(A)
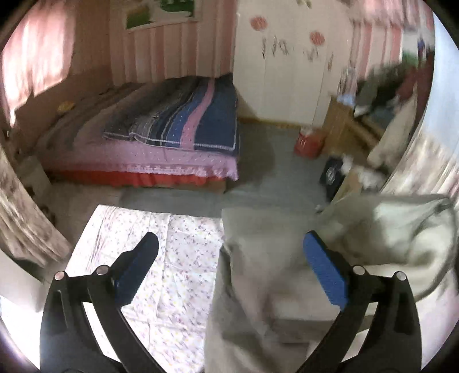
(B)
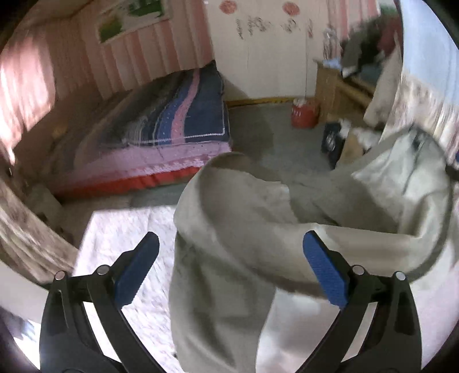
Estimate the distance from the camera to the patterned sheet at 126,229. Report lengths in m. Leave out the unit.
0.29

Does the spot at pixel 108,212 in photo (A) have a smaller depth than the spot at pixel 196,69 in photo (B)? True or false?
True.

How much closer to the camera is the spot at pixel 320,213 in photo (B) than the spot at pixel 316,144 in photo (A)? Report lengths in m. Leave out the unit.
1.46

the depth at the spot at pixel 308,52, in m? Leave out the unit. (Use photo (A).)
1.59

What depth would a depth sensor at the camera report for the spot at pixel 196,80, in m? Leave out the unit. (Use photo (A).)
2.08

